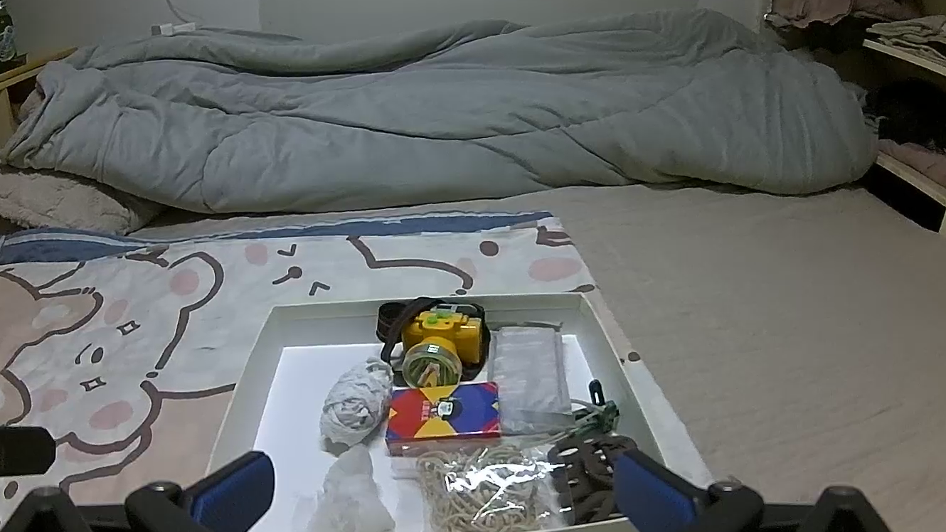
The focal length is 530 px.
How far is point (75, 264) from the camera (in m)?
0.66
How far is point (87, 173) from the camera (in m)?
0.72
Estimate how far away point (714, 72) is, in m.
0.97
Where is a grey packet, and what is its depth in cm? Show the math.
Position in the image: (527, 375)
Opposite edges: (494, 384), (565, 375)
Apparent size = √((565 − 494)² + (384 − 375)²) = 72 px
Physical size ≈ 6.3 cm
Distance from the camera = focal length × physical size / apparent size = 530 × 6.3 / 72 = 46.4 cm
